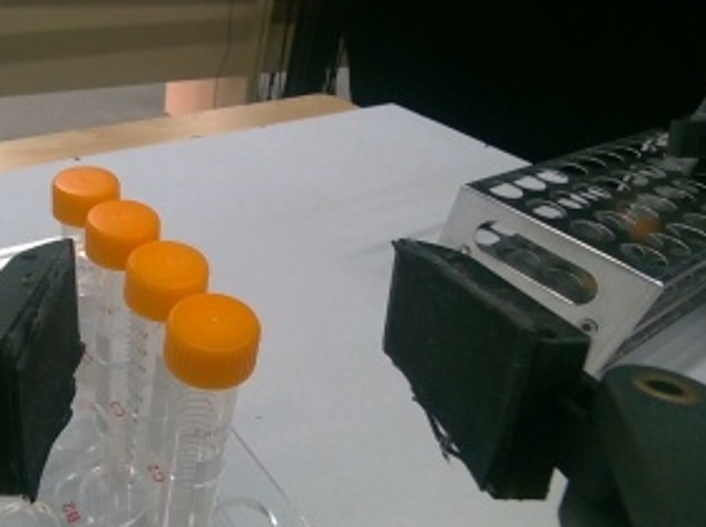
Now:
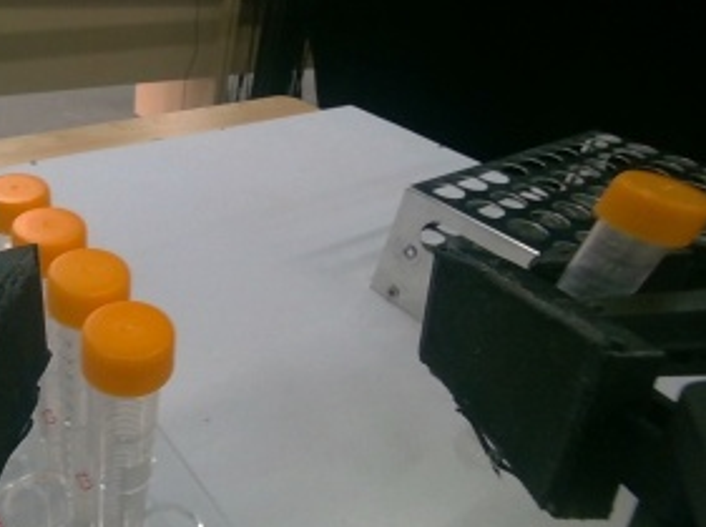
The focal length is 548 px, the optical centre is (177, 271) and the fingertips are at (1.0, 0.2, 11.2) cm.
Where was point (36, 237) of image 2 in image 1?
[110, 229]
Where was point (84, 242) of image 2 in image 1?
[157, 234]
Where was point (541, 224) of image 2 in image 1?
[605, 225]
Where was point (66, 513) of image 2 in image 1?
[138, 504]
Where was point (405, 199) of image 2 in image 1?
[460, 198]
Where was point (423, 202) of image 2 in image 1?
[479, 201]
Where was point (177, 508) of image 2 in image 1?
[249, 502]
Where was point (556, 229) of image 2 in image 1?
[622, 230]
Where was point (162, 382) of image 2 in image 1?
[246, 376]
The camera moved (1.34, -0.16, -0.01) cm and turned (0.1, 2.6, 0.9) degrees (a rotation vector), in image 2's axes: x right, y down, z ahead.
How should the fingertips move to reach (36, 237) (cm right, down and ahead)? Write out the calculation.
Same point in image 1: (110, 229)
Lens distortion: small
Without the rotation = (110, 229) rotated by (-0.1, -2.6, -0.9) degrees = (84, 231)
Parallax in x = 84 - 36 = 48 px
Pixels from centre = 84 - 177 = -93 px
Depth = (focal length * move right - pixels from centre * move ahead) / parallax = (548 * 1.34 - (-93) * (-0.01)) / 48 = (734.32 - 0.93) / 48 = 733.39 / 48 = 15.3 cm
Right of the camera = (x - centre x) * depth / focal length = (36 - 177) * 15.3 / 548 = -3.9 cm
Down from the camera = (y - centre y) * depth / focal length = (237 - 271) * 15.3 / 548 = -0.9 cm
Offset = (right, down, depth) - fingertips = (-3.9, -0.9, 15.3) - (1.0, 0.2, 11.2) = (-4.9, -1.1, 4.1) cm
Would the fingertips close on that exact spot? no
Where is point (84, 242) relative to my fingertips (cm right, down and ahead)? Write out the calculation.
Same point in image 1: (157, 234)
Lens distortion: small
Without the rotation = (157, 234) rotated by (-0.1, -2.6, -0.9) degrees = (131, 235)
Parallax in x = 131 - 84 = 47 px
Pixels from centre = 131 - 177 = -46 px
Depth = (focal length * move right - pixels from centre * move ahead) / parallax = (548 * 1.34 - (-46) * (-0.01)) / 47 = (734.32 - 0.46) / 47 = 733.86 / 47 = 15.6 cm
Right of the camera = (x - centre x) * depth / focal length = (84 - 177) * 15.6 / 548 = -2.6 cm
Down from the camera = (y - centre y) * depth / focal length = (242 - 271) * 15.6 / 548 = -0.8 cm
Offset = (right, down, depth) - fingertips = (-2.6, -0.8, 15.6) - (1.0, 0.2, 11.2) = (-3.6, -1.0, 4.4) cm
Would the fingertips close on that exact spot? no
